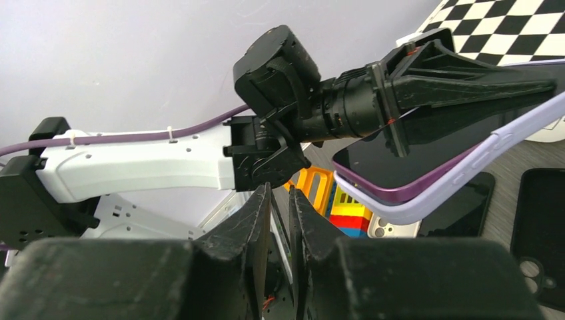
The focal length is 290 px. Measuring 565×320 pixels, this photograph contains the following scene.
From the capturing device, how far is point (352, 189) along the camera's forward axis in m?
0.172

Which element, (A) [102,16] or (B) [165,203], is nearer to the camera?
(A) [102,16]

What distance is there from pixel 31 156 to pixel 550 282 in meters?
0.520

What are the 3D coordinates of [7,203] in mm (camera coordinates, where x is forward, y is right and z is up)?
(261, -253, -38)

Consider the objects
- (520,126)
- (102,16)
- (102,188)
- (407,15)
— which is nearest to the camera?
(520,126)

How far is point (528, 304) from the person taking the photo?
0.030 m

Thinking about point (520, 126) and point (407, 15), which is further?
point (407, 15)

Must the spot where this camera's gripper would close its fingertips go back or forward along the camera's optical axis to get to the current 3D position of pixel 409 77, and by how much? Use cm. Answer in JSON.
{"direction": "forward", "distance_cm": 3.9}

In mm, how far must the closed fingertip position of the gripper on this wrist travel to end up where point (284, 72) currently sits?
121

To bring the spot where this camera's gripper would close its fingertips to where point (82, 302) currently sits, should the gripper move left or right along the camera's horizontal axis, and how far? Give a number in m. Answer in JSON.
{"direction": "left", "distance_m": 0.018}

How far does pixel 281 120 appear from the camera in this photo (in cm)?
28.4

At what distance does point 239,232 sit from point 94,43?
0.589 meters

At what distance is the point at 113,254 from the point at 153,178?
0.920ft

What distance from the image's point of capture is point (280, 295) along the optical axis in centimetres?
51.2

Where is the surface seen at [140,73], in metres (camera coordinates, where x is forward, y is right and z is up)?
(0.565, -0.283, 0.172)

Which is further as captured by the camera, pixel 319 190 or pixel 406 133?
pixel 319 190

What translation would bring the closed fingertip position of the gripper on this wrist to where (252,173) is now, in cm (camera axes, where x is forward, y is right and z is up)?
(14.4, -2.9, 0.5)

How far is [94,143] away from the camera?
28.4 cm

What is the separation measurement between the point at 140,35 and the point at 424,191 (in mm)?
568

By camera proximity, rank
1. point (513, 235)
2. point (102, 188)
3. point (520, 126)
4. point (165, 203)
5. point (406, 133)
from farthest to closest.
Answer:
point (165, 203), point (513, 235), point (102, 188), point (406, 133), point (520, 126)

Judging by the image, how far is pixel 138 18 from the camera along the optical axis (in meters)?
0.510

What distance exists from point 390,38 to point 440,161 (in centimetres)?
61.1

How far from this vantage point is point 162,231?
41.1 centimetres

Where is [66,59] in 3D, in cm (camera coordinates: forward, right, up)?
(51.8, -39.5, 18.5)

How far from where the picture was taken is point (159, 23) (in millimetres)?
523

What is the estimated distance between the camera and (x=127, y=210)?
0.368 m

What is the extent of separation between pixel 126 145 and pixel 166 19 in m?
0.345
